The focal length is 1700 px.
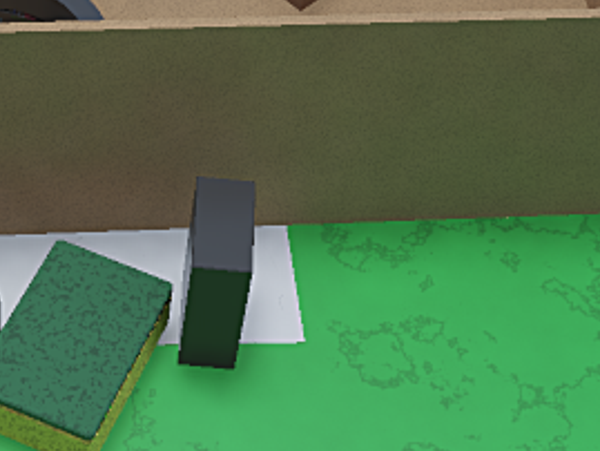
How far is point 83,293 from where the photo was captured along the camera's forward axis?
36.93 inches

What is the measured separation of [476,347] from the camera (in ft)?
3.277

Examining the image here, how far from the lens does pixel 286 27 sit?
903 millimetres

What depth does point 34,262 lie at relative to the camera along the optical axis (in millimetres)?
992
